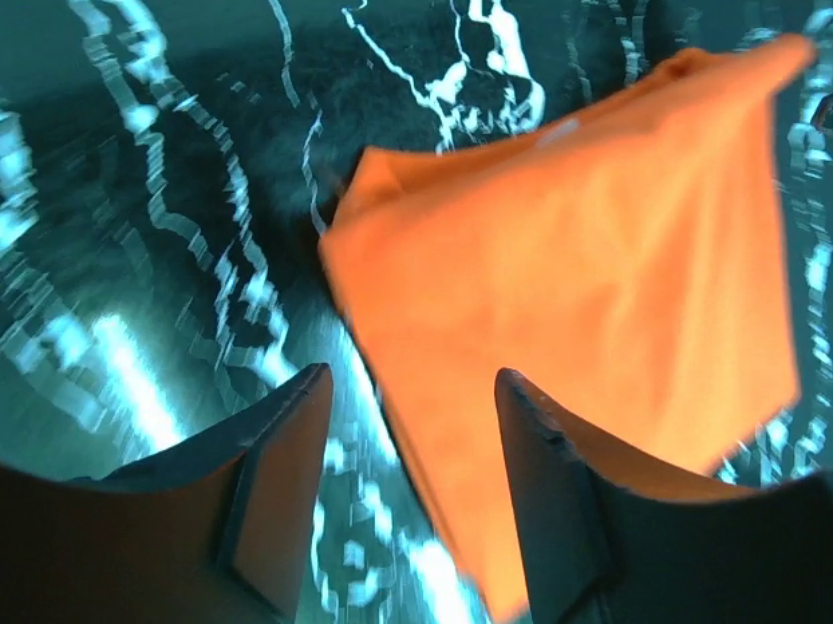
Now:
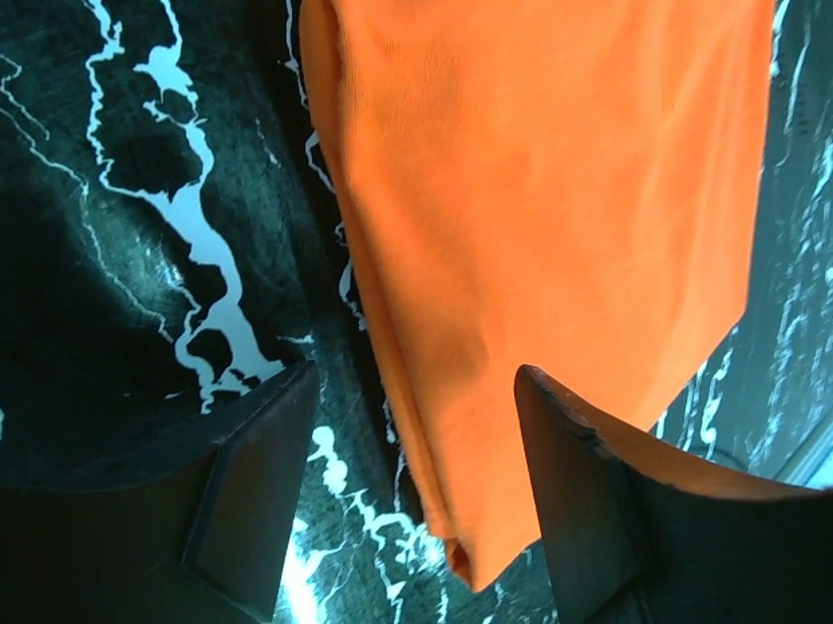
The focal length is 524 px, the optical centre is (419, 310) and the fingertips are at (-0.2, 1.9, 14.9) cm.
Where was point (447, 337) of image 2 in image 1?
[444, 430]
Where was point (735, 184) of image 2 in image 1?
[748, 284]
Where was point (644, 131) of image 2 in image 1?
[608, 271]
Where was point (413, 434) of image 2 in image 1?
[427, 493]
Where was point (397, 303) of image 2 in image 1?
[401, 413]
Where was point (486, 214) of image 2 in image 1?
[462, 353]
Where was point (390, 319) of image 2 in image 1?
[399, 423]
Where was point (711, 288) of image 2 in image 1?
[726, 380]
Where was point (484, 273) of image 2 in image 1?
[464, 393]
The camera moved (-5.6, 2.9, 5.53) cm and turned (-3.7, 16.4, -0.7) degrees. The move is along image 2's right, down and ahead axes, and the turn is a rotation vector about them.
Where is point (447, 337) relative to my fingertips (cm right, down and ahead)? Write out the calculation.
Match in image 1: (444, 430)
Lens distortion: small
With the camera's turn undone = (444, 430) rotated by (3.7, -16.4, 0.7) degrees = (291, 397)
Parallax in x = 291 − 447 = -156 px
Pixels from centre = 291 − 419 = -128 px
Depth = (focal length × move right − pixels from centre × move ahead) / parallax = (524 × (-5.6) − (-128) × 5.53) / (-156) = (-2934.4 − (-707.84)) / (-156) = -2226.56 / (-156) = 14.3 cm
Right of the camera = (x − centre x) × depth / focal length = (447 − 419) × 14.3 / 524 = 0.8 cm
Down from the camera = (y − centre y) × depth / focal length = (337 − 310) × 14.3 / 524 = 0.7 cm
From the fingertips = (right, down, depth) − fingertips = (0.8, 0.7, 14.3) − (-0.2, 1.9, 14.9) = (1.0, -1.2, -0.6) cm
Between the fingers? maybe
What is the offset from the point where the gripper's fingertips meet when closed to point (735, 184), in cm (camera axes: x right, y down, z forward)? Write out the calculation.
Match in image 1: (748, 284)
Lens distortion: small
With the camera's turn undone = (748, 284) rotated by (3.7, -16.4, 0.7) degrees = (568, 258)
Parallax in x = 568 − 735 = -167 px
Pixels from centre = 568 − 419 = 149 px
Depth = (focal length × move right − pixels from centre × move ahead) / parallax = (524 × (-5.6) − 149 × 5.53) / (-167) = (-2934.4 − 823.97) / (-167) = -3758.37 / (-167) = 22.5 cm
Right of the camera ≈ 13.8 cm
Down from the camera ≈ -5.5 cm
From the fingertips = (right, down, depth) − fingertips = (13.8, -5.5, 22.5) − (-0.2, 1.9, 14.9) = (14.0, -7.4, 7.6) cm
Between the fingers? no
